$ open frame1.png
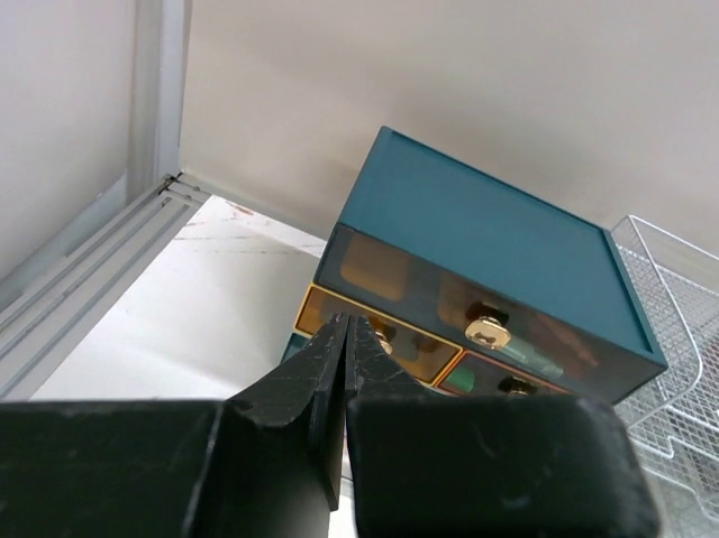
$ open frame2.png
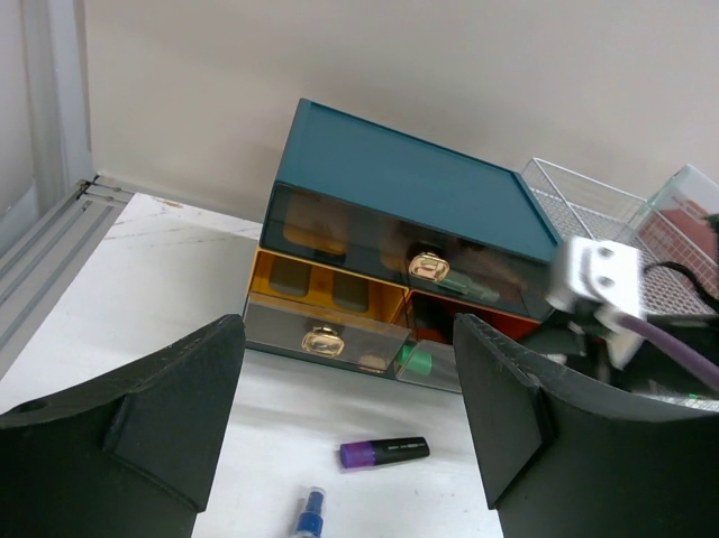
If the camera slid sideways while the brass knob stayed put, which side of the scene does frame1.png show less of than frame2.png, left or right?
right
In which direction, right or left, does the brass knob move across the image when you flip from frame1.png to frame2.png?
left
